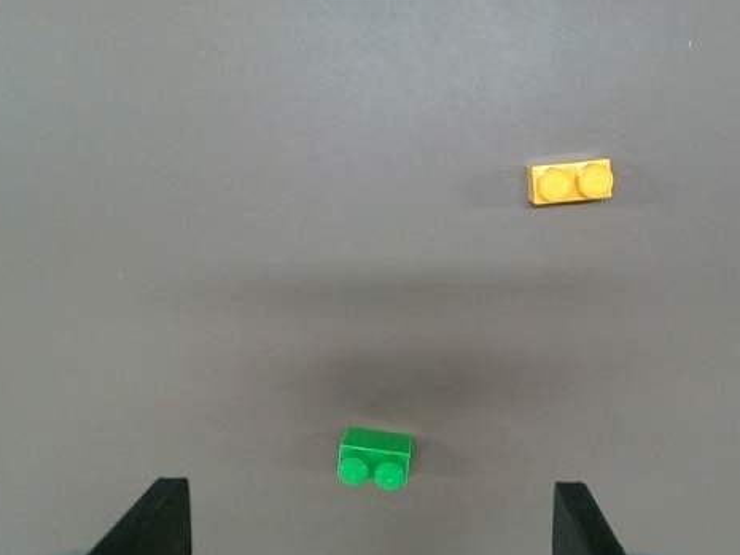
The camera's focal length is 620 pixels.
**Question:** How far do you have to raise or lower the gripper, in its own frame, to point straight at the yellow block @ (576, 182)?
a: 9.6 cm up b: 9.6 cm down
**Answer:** a

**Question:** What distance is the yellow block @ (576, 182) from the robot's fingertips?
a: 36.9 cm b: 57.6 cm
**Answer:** a

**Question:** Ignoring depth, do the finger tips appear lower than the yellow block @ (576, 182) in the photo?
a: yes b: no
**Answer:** a

